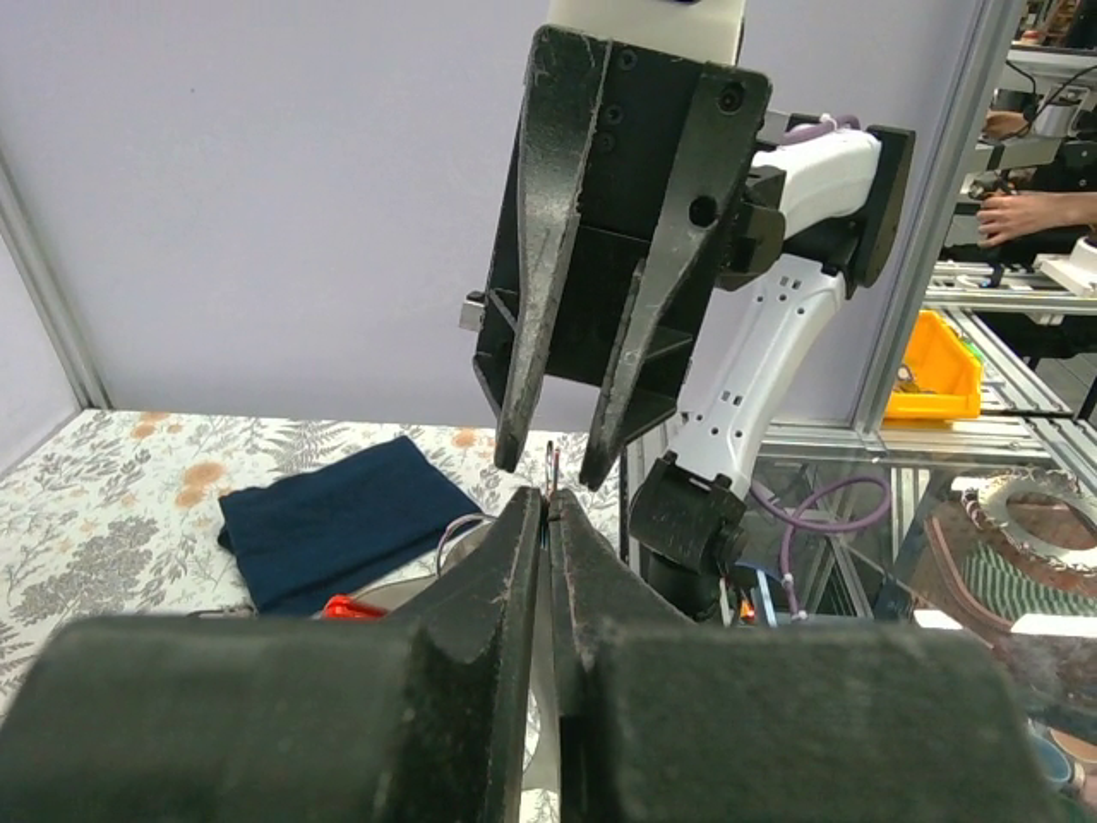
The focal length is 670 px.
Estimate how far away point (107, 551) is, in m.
0.66
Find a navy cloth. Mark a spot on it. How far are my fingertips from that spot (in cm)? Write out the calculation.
Where the fingertips would meet: at (535, 503), depth ≈ 14.9 cm
Navy cloth: at (317, 535), depth ≈ 64.5 cm
Forward = object depth - fingertip depth = 64.5 - 14.9 = 49.6 cm
Right of the fingertips ≈ -22.4 cm
Down from the fingertips ≈ 9.3 cm
Straight-line distance = √(forward² + right² + down²) = √(49.6² + (-22.4)² + 9.3²) = 55.2 cm
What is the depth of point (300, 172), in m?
0.73
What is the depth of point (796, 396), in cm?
83.6
